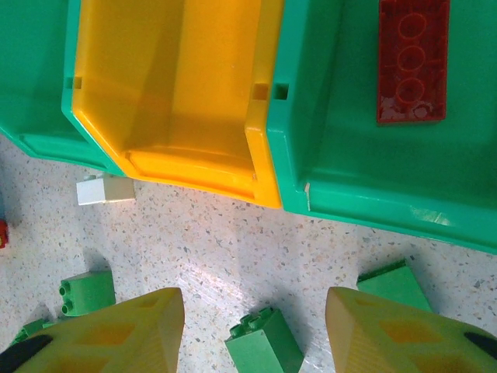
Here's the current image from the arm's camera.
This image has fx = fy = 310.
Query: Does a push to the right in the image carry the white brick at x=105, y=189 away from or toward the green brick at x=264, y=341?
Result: toward
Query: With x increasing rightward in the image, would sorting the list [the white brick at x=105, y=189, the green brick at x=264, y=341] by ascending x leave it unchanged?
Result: yes
